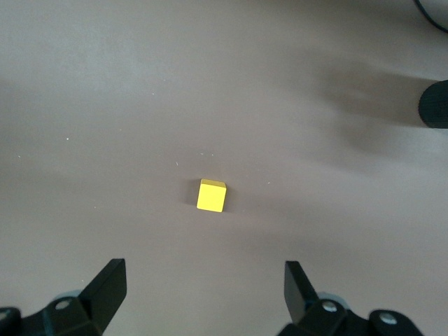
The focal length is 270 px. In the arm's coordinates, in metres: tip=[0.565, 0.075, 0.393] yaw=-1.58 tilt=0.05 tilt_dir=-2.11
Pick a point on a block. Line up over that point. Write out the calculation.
Block: pixel (211, 195)
Where the gripper would land: (211, 171)
Gap right in the picture ≈ 0.001 m
Gap up in the picture ≈ -0.040 m
Picture right, in the arm's axes = (cos(yaw), sin(yaw)) = (cos(-1.58), sin(-1.58)) = (-0.009, -1.000)
Picture up, in the arm's axes = (-sin(yaw), cos(yaw)) = (1.000, -0.009)
Move = gap right × picture right + gap up × picture up = 0.001 × (-0.009, -1.000) + (-0.040) × (1.000, -0.009) = (-0.040, -0.001) m
New position = tip + move = (0.565, 0.075) + (-0.040, -0.001) = (0.525, 0.074) m
Length of the move = √((-0.040)² + (-0.001)²) = 0.040 m
Already lined up (within 0.02 m)? 0.040 ≥ 0.02, so no
